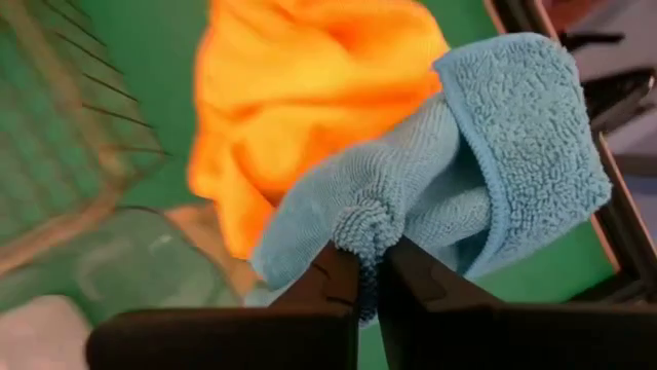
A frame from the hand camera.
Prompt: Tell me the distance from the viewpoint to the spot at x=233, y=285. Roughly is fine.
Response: Approximately 12 inches.

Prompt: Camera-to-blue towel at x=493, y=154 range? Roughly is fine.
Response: Approximately 4 inches.

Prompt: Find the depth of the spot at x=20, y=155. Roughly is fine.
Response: Approximately 11 inches.

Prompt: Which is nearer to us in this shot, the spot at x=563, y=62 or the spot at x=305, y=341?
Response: The spot at x=305, y=341.

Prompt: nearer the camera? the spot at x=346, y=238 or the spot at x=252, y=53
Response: The spot at x=346, y=238.

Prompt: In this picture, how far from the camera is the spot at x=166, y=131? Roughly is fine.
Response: Approximately 11 inches.

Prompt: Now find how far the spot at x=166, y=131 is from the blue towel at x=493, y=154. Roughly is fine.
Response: Approximately 11 inches.

